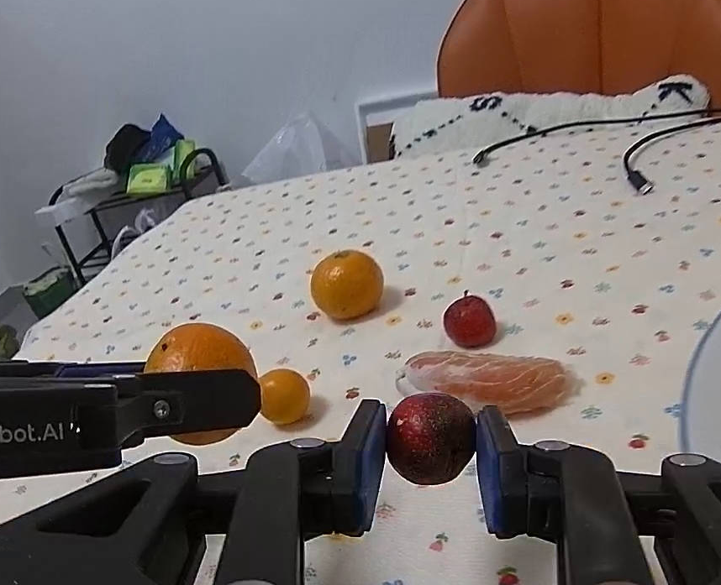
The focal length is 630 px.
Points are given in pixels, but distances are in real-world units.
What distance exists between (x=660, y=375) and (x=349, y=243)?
24.8 cm

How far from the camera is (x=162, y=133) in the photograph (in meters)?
1.908

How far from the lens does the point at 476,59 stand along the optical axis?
2.959 ft

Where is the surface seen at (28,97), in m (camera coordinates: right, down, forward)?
(-1.287, -0.714, 2.070)

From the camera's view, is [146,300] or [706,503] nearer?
[706,503]

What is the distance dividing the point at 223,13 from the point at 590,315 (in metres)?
1.775

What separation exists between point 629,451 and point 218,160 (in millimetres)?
1945

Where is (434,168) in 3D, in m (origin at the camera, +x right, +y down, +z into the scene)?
(0.062, -0.106, 0.529)

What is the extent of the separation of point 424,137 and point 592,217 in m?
0.553

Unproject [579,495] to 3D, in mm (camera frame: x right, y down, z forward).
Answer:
(30, 29, 81)

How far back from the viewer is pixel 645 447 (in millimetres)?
209

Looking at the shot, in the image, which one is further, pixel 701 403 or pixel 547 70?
pixel 547 70

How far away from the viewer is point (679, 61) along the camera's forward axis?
2.403 ft

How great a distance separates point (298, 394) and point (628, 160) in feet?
1.032

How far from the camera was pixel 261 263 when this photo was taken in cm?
44.9

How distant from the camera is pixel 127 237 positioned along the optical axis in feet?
6.356

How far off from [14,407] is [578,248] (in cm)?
30.5

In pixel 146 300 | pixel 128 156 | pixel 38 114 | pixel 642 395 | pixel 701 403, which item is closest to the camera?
pixel 701 403

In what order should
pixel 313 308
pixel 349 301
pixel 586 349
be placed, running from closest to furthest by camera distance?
1. pixel 586 349
2. pixel 349 301
3. pixel 313 308

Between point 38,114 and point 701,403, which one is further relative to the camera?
point 38,114

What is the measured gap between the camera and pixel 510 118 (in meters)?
0.830

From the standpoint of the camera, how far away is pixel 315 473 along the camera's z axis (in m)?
0.100

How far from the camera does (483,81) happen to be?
35.78 inches
